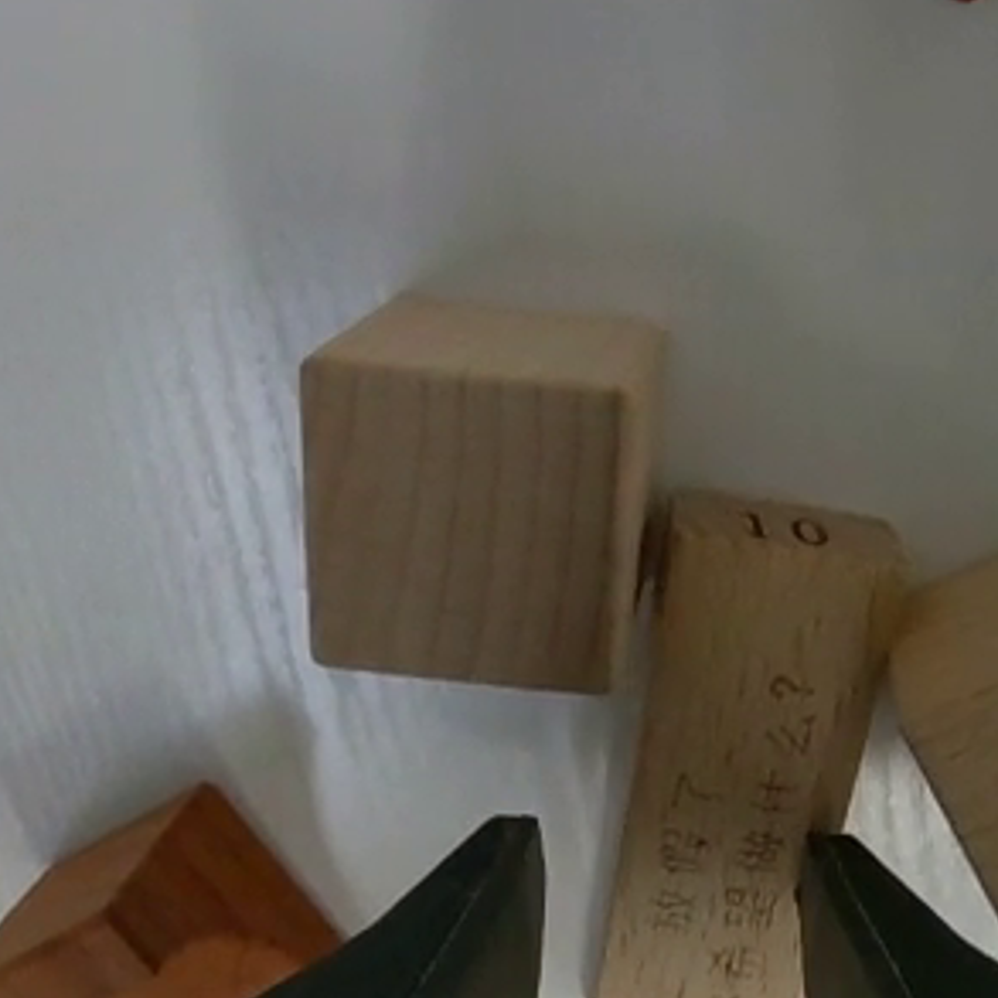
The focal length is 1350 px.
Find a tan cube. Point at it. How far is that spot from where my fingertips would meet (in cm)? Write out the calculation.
Where the fingertips would meet: pixel (656, 869), depth: about 14.9 cm
Tan cube: pixel (471, 434), depth: about 11.8 cm
Forward = object depth - fingertip depth = 11.8 - 14.9 = -3.1 cm
Right of the fingertips: about -1.6 cm
Down from the fingertips: about -4.3 cm
Total distance = sqrt(forward^2 + right^2 + down^2) = sqrt((-3.1)^2 + (-1.6)^2 + (-4.3)^2) = 5.5 cm
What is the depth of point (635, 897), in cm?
15.0
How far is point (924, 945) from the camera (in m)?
0.106
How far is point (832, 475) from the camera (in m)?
0.147
